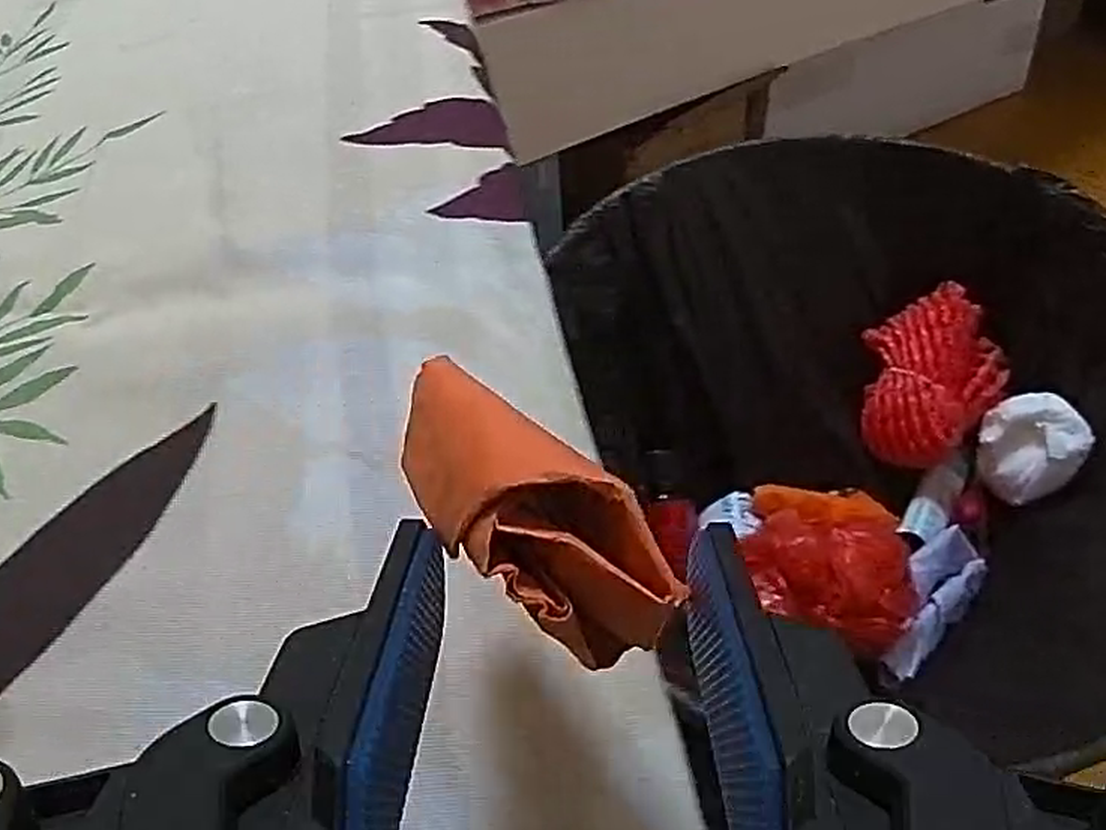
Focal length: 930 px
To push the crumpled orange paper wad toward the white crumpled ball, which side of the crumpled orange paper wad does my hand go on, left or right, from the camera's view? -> left
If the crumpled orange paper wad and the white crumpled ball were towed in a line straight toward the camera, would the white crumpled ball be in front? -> no
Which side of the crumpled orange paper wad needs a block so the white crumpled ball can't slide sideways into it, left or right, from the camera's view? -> right
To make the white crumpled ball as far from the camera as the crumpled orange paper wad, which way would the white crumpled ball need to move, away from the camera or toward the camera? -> toward the camera
